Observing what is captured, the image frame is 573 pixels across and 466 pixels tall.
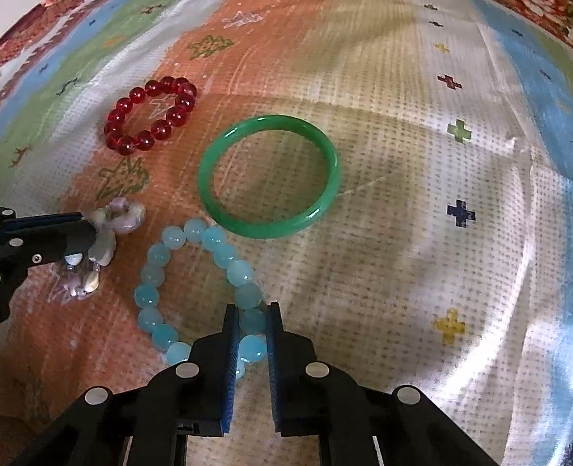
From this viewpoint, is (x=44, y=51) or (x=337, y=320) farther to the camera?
(x=44, y=51)

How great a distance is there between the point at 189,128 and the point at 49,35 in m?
0.504

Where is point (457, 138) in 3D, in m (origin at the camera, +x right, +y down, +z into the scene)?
(0.105, -0.058, 0.150)

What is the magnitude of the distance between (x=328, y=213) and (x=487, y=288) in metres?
0.088

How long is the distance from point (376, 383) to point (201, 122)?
0.170m

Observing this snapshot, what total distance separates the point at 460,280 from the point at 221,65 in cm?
20.9

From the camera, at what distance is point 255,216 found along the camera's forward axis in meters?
0.140

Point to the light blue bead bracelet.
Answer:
(196, 290)

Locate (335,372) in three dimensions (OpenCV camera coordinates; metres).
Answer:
(0.015, 0.039, 0.076)

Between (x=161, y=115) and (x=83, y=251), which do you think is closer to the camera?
(x=83, y=251)

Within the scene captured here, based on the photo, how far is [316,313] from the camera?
12.0 centimetres

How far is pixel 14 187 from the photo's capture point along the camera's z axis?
0.159 m

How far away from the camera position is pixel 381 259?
0.126 meters

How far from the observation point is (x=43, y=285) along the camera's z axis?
0.127 m

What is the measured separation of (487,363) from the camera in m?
0.103

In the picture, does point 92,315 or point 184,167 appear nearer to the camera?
point 92,315

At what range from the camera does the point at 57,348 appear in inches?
4.44

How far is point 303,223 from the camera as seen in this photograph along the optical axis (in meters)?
0.133
